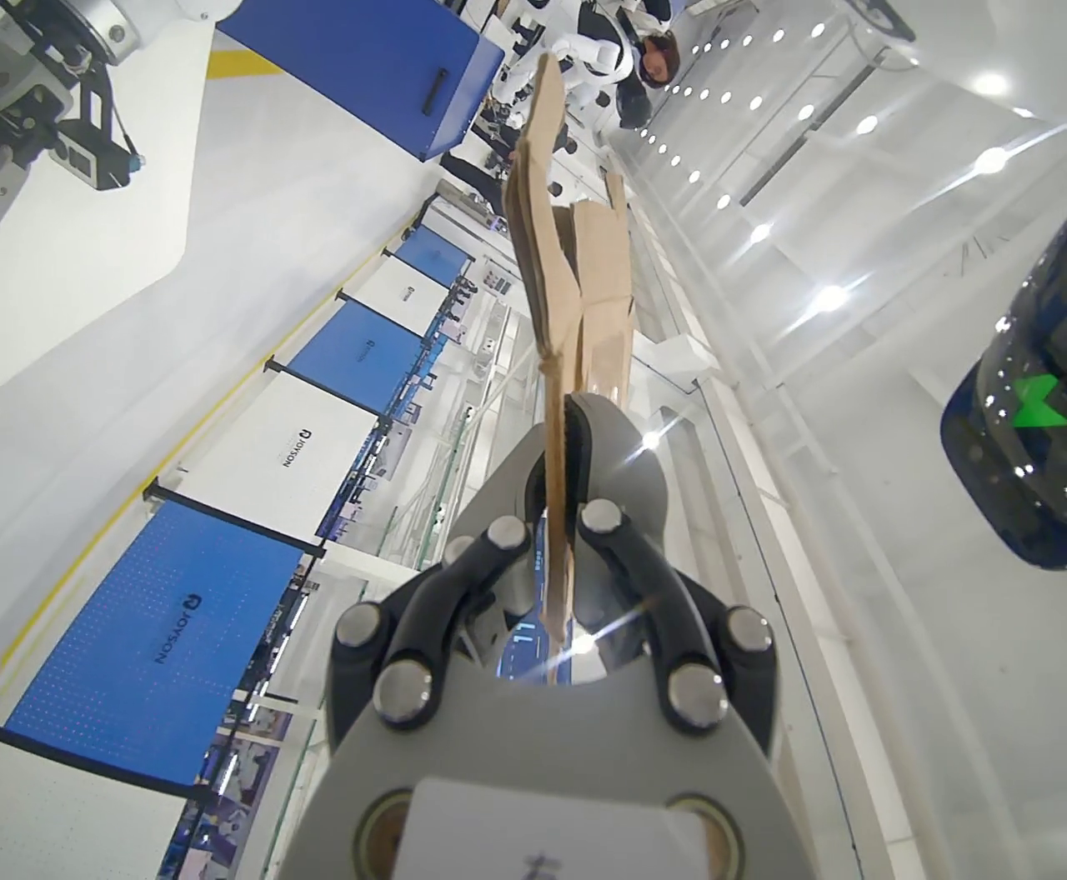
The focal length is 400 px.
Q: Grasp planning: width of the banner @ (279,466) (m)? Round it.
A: I'd put it at 1.02 m.
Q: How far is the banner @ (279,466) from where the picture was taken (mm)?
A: The banner @ (279,466) sits about 3219 mm away.
